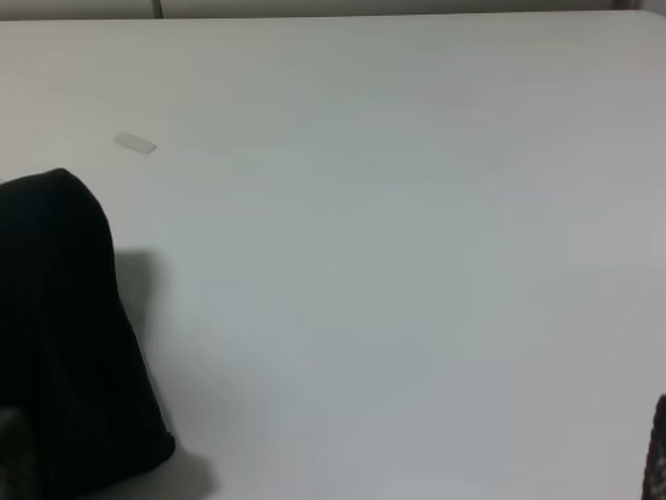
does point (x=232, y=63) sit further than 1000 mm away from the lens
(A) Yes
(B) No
(B) No
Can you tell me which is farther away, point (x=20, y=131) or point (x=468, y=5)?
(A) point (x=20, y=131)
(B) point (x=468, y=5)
(B) point (x=468, y=5)
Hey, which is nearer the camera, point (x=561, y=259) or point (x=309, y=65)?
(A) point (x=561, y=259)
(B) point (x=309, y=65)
(A) point (x=561, y=259)
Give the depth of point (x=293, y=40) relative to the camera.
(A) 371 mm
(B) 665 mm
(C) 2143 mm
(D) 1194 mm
(B) 665 mm
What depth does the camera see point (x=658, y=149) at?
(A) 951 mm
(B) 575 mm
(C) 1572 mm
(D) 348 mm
(B) 575 mm
